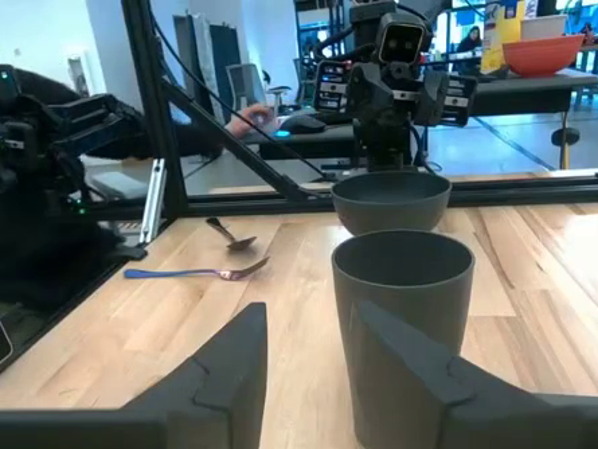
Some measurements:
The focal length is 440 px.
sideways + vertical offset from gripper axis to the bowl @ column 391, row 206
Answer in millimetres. 126 millimeters to the right, 76 millimeters down
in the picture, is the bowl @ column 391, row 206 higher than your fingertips yes
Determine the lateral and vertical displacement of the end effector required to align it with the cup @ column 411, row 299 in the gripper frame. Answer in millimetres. 59 millimeters to the right, 44 millimeters down
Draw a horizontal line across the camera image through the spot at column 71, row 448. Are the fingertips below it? no
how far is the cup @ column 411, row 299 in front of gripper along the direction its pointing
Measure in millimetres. 96 millimeters
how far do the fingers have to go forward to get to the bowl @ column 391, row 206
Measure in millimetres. 381 millimeters
